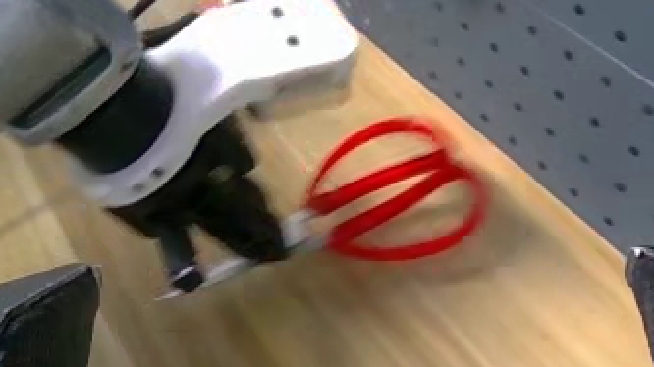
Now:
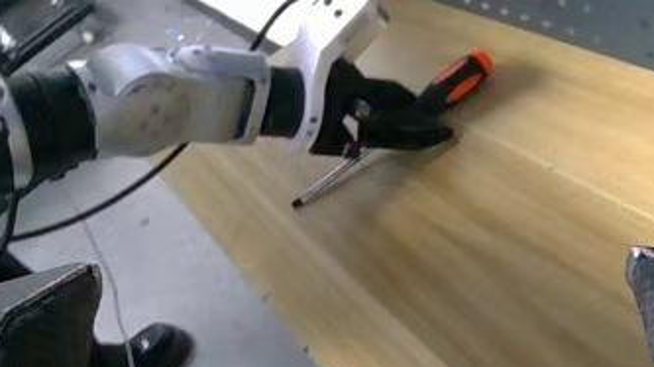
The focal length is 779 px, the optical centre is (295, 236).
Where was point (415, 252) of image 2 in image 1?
hidden
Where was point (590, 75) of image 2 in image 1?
hidden
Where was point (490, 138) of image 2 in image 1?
hidden
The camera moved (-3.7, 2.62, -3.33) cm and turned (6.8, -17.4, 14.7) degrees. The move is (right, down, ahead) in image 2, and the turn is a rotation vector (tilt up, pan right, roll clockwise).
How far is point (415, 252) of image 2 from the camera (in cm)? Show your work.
Same point in image 1: hidden, so can't triangulate
Depth by eye ≈ 49.4 cm
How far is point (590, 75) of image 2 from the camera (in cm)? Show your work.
Same point in image 1: hidden, so can't triangulate
Depth by eye ≈ 53.2 cm
